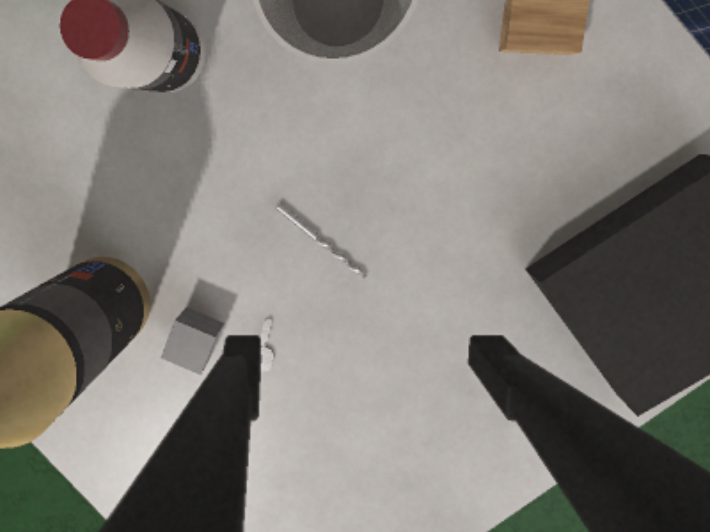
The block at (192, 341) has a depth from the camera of 43.1 centimetres.
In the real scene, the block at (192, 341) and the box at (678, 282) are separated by 30.9 centimetres, point to point.
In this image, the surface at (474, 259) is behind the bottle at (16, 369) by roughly 15.9 centimetres.
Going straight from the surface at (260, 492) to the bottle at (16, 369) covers 25.1 centimetres.
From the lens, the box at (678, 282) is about 41.9 centimetres away.
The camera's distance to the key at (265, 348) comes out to 46.2 centimetres.
